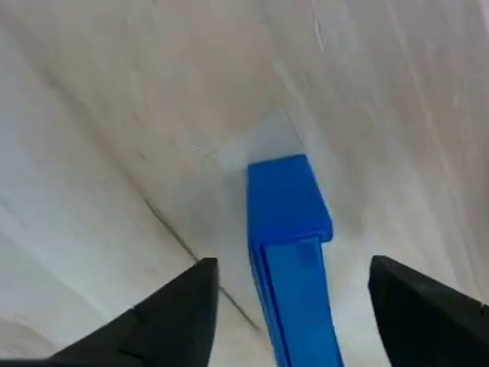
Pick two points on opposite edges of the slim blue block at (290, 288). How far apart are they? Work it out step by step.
True span ≈ 1.5 cm
Edge pixels: (257, 292), (325, 284)
Span in the image = √((325 − 257)² + (292 − 284)²) = 68 px
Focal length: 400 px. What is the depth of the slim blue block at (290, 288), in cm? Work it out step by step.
Depth = focal length × true span / span in the image = 400 × 1.5 / 68 = 8.8 cm
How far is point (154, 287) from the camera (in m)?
0.14
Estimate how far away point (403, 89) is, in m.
0.10
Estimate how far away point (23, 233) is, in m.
0.12
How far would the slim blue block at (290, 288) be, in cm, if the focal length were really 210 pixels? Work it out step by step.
Depth = focal length × true span / span in the image = 210 × 1.5 / 68 = 4.6 cm
